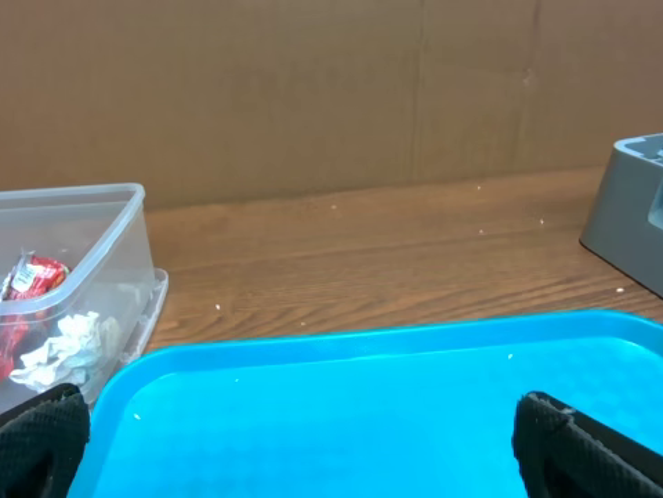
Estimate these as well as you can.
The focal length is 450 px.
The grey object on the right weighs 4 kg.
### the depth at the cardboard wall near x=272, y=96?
around 553 mm

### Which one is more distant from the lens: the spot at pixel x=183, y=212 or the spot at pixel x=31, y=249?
the spot at pixel x=183, y=212

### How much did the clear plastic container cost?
I can't tell from the image.

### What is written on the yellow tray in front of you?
The tray is blue, with no visible writing.

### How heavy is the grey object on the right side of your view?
The grey object on the right weighs 4 kg.

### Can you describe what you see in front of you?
A bright blue tray sits on a wood-grain surface between my dark gripper fingers, with a clear plastic container holding red and white items on the left, a grey object on the right and a plain brown backdrop behind.

